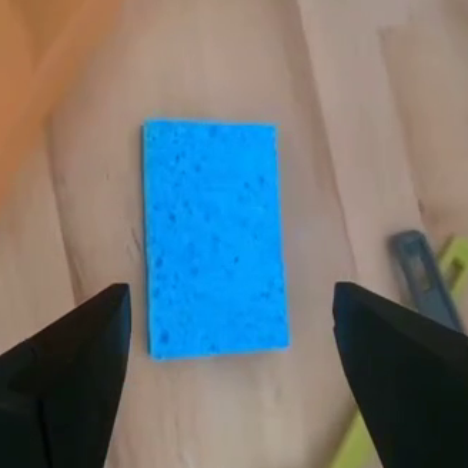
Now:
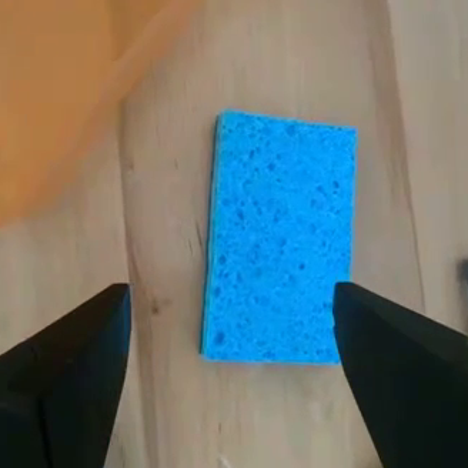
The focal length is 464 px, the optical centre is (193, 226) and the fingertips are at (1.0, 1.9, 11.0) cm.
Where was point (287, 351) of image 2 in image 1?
[231, 342]
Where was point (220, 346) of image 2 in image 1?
[166, 345]
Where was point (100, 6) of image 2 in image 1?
[15, 23]
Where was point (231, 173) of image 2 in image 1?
[160, 178]
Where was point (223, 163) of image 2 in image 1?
[151, 170]
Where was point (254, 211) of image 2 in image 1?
[185, 213]
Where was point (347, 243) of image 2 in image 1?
[277, 233]
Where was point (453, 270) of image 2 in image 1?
[381, 247]
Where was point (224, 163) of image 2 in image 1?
[152, 170]
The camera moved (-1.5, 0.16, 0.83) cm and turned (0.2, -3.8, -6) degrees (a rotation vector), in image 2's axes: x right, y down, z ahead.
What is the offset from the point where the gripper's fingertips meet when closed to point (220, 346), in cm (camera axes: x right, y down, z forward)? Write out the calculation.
Match in image 1: (166, 345)
Lens distortion: small
Without the rotation = (166, 345) rotated by (-0.2, 3.8, 6) degrees = (184, 345)
Parallax in x = 184 - 220 = -36 px
Pixels from centre = 184 - 193 = -9 px
Depth = (focal length · move right - pixels from centre · move ahead) / parallax = (464 · (-1.5) - (-9) · 0.83) / (-36) = (-696 - (-7.47)) / (-36) = -688.53 / (-36) = 19.1 cm
Right of the camera = (x - centre x) · depth / focal length = (220 - 193) · 19.1 / 464 = 1.1 cm
Down from the camera = (y - centre y) · depth / focal length = (346 - 226) · 19.1 / 464 = 4.9 cm
Offset = (right, down, depth) - fingertips = (1.1, 4.9, 19.1) - (1.0, 1.9, 11.0) = (0.1, 3.0, 8.1) cm
Would closing now pinch that exact spot? no
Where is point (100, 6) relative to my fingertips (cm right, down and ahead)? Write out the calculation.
Match in image 1: (15, 23)
Lens distortion: small
Without the rotation = (15, 23) rotated by (-0.2, 3.8, 6) degrees = (71, 14)
Parallax in x = 71 - 100 = -29 px
Pixels from centre = 71 - 193 = -122 px
Depth = (focal length · move right - pixels from centre · move ahead) / parallax = (464 · (-1.5) - (-122) · 0.83) / (-29) = (-696 - (-101.26)) / (-29) = -594.74 / (-29) = 20.5 cm
Right of the camera = (x - centre x) · depth / focal length = (100 - 193) · 20.5 / 464 = -4.1 cm
Down from the camera = (y - centre y) · depth / focal length = (6 - 226) · 20.5 / 464 = -9.7 cm
Offset = (right, down, depth) - fingertips = (-4.1, -9.7, 20.5) - (1.0, 1.9, 11.0) = (-5.1, -11.6, 9.5) cm
Would closing now pinch that exact spot? no
